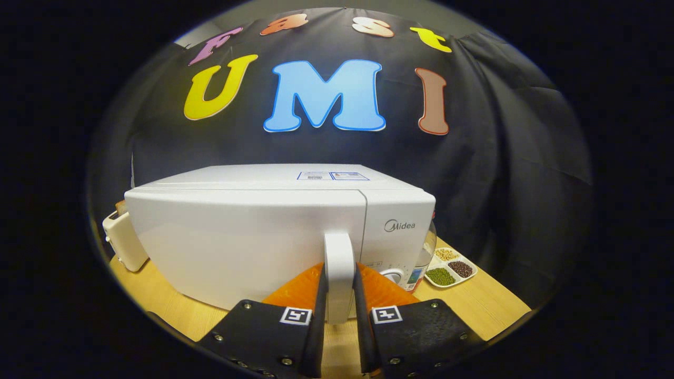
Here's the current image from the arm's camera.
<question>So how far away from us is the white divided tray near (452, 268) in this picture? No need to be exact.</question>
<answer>30 centimetres</answer>
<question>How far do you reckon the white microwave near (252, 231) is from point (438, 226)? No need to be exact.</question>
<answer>64 centimetres</answer>
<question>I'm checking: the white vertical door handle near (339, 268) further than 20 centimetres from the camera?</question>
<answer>no</answer>
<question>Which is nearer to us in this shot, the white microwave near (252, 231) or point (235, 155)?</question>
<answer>the white microwave near (252, 231)</answer>
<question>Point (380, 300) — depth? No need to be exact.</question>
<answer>8 centimetres</answer>
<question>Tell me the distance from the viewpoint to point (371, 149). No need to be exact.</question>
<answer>46 centimetres</answer>
